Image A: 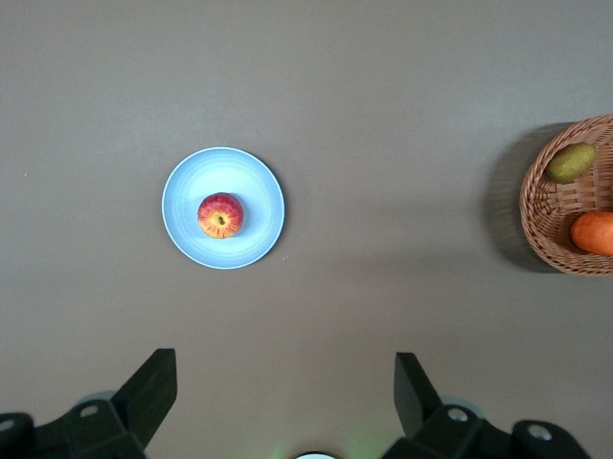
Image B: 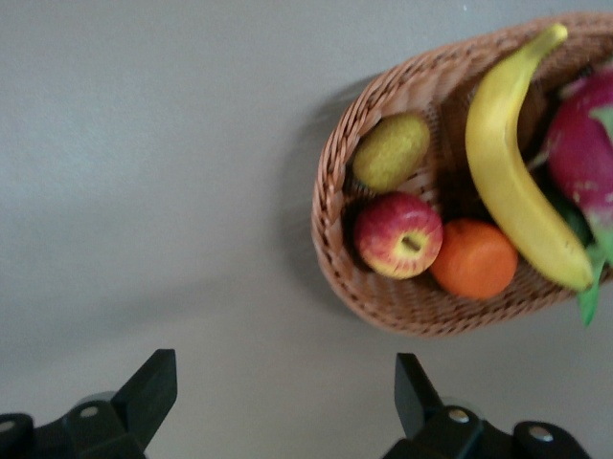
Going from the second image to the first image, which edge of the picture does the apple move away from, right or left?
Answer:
right
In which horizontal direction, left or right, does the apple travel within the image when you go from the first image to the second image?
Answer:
right
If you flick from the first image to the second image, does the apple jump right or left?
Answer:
right
